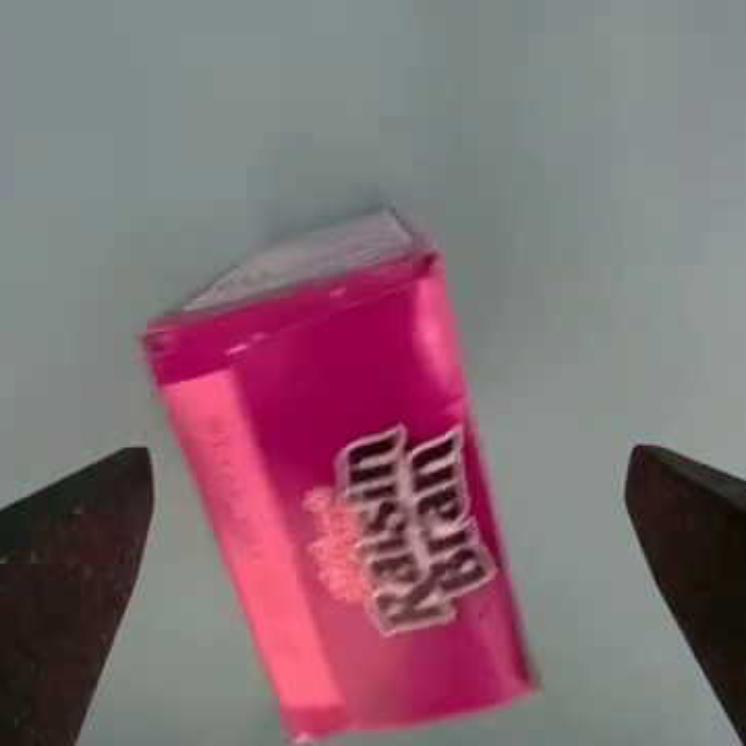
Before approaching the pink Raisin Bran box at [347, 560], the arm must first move 1 centimeter to the left and 1 centimeter down.
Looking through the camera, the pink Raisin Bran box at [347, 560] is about 10 centimeters away.
